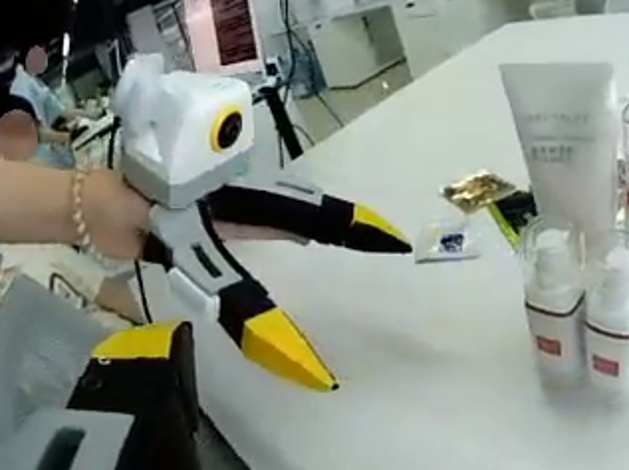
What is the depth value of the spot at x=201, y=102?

About 213 mm.

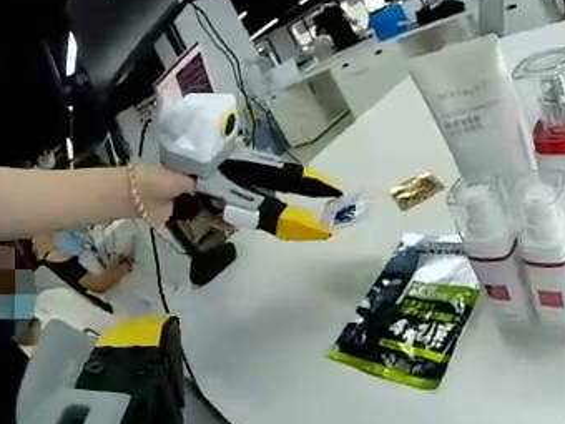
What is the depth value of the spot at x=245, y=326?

About 416 mm.

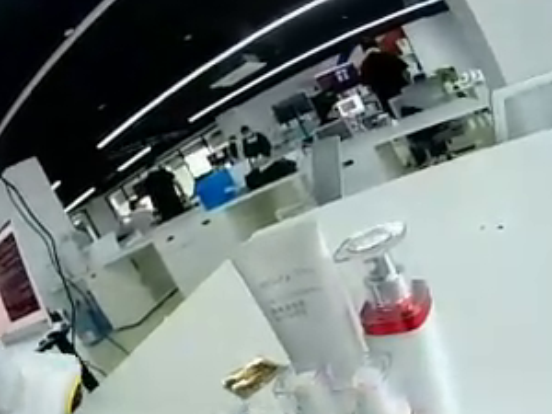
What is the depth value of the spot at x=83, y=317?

About 3605 mm.

